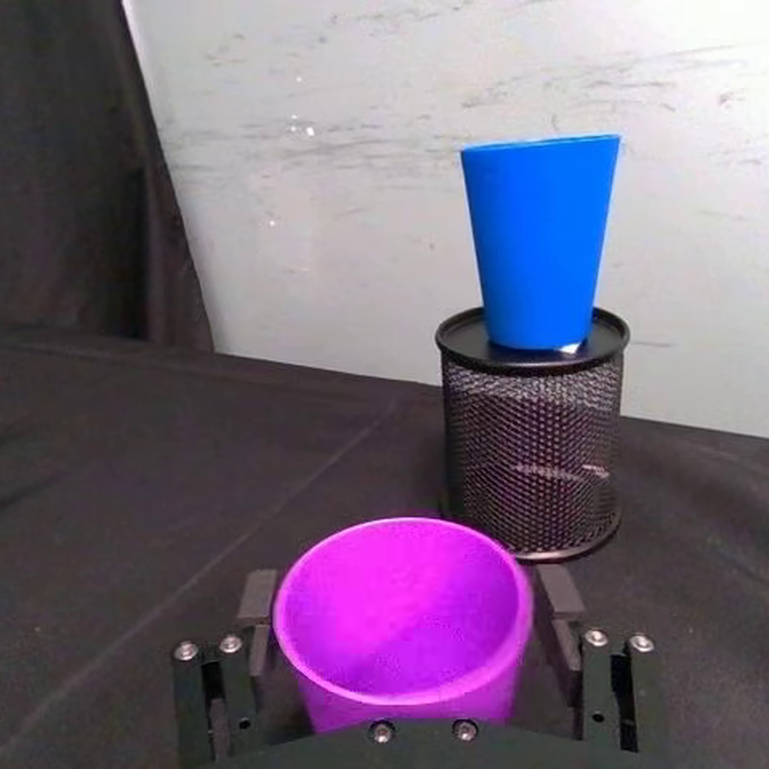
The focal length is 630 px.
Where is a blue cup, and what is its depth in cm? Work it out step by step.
Position in the image: (539, 241)
Opposite edges: (540, 140), (554, 349)
Span in the image = √((554 − 540)² + (349 − 140)²) = 209 px
Real span ≈ 8.4 cm
Depth = focal length × real span / span in the image = 630 × 8.4 / 209 = 25.3 cm
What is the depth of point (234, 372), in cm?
54.5
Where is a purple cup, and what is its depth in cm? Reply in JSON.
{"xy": [402, 616], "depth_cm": 16.7}
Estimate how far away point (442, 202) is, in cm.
70.8
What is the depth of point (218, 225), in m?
0.925
